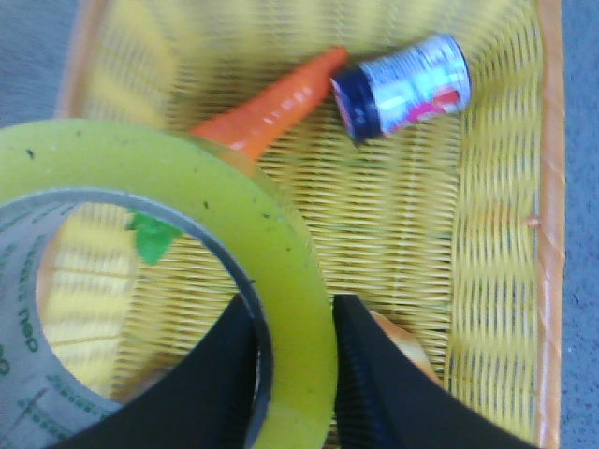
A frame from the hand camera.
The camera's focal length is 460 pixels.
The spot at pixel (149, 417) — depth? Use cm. Maybe 6.3 cm.
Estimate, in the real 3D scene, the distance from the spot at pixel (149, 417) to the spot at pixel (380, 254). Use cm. It comes to 26.3 cm.
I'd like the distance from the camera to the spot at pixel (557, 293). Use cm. Somewhere near 24.6 cm.
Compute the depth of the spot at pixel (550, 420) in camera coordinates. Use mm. Somewhere near 236 mm.
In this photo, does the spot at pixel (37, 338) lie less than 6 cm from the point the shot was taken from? No
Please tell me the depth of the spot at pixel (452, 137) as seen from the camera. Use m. It's about 0.324 m away.
